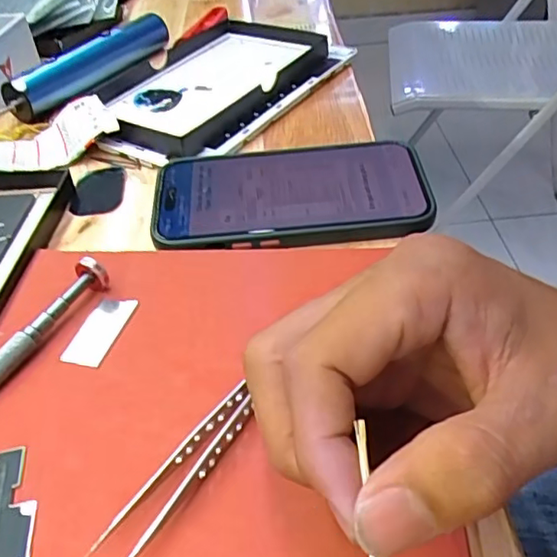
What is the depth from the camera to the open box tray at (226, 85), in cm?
44.0
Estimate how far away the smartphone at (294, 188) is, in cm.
32.4
